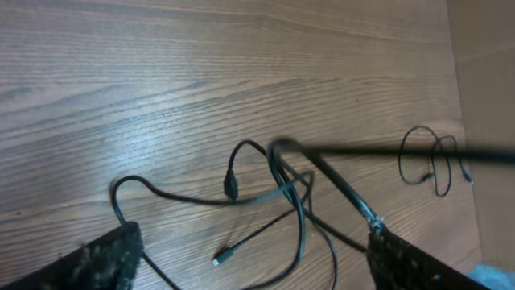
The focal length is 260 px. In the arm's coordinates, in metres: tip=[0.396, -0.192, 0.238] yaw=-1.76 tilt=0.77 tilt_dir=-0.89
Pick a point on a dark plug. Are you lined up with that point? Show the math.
Dark plug: pixel (229, 181)
Spot straight below the gripper: (145, 191)
Error right in the image ≈ 0.108 m
Error up in the image ≈ 0.010 m
Image right, in the arm's axes = (cos(yaw), sin(yaw)) = (cos(-1.76), sin(-1.76)) = (-0.188, -0.982)
Image up, in the arm's axes = (-sin(yaw), cos(yaw)) = (0.982, -0.188)
Move = error right × image right + error up × image up = 0.108 × (-0.188, -0.982) + 0.010 × (0.982, -0.188) = (-0.010, -0.108) m
Goal = tip + move = (0.396, -0.192) + (-0.010, -0.108) = (0.386, -0.300) m
Length of the move = √((-0.010)² + (-0.108)²) = 0.108 m
Lined up (within 0.02 m)? 0.108 ≥ 0.02, so no
